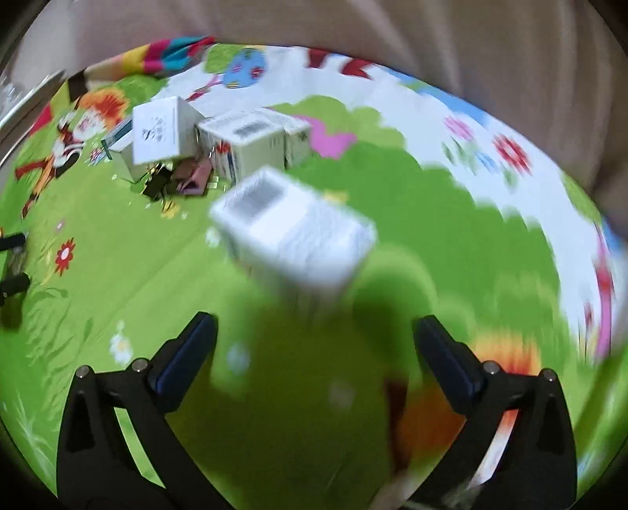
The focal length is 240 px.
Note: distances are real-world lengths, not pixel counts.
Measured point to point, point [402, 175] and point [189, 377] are 7.6 in apart.
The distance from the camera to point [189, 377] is 3.0 in.
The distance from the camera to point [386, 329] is 4.5 in.
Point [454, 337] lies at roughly 4.4 in from the camera.
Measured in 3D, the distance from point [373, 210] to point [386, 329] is 3.3 in.
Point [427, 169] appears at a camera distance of 7.2 in.
